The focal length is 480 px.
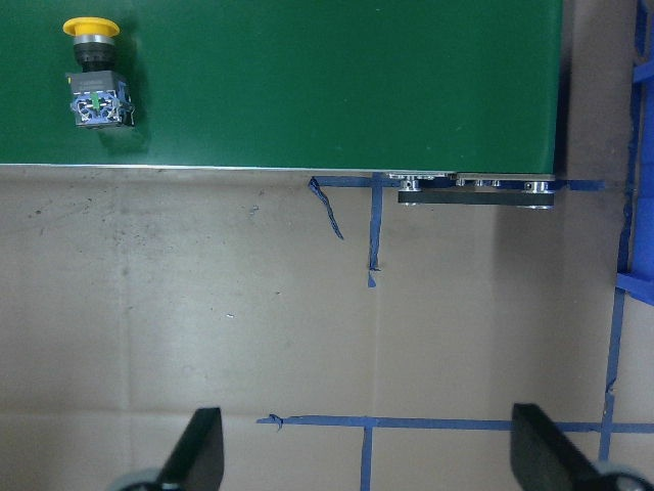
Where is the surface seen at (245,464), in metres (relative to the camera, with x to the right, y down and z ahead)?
(-0.086, 0.226, 0.489)

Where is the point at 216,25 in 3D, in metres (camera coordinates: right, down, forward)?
(-0.089, -0.174, 0.375)

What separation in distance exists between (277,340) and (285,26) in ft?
0.935

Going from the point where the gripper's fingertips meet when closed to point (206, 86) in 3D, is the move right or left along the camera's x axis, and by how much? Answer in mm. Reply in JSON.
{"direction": "left", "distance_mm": 109}

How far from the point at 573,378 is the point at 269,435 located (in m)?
0.310

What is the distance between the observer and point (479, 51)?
373 millimetres

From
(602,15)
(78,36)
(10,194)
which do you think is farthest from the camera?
(10,194)

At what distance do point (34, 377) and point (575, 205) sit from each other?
0.564 metres

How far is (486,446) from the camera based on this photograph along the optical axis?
1.576 ft

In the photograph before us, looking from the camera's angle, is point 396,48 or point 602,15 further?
point 602,15

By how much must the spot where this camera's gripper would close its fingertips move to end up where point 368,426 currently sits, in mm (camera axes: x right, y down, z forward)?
(28, 125, 321)

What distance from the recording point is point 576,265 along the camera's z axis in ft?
1.501

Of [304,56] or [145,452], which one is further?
[145,452]

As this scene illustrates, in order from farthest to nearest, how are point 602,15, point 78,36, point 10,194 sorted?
point 10,194 → point 602,15 → point 78,36

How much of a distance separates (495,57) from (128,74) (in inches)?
11.50

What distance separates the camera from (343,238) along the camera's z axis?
0.460 meters

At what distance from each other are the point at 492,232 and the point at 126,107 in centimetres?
34.0

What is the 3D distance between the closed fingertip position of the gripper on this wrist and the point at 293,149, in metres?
0.263

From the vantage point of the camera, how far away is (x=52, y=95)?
0.384 metres

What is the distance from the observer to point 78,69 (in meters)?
0.382

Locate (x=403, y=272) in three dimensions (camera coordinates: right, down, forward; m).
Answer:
(0.072, 0.026, 0.463)

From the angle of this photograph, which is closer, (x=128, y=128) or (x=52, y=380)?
(x=128, y=128)

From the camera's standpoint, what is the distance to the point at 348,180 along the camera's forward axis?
0.453 m

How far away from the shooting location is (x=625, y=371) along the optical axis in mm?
468

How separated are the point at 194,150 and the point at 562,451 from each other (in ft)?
1.117

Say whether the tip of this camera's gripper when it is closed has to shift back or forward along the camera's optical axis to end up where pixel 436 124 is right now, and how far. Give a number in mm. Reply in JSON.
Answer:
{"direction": "forward", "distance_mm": 218}

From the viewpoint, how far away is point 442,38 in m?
0.372
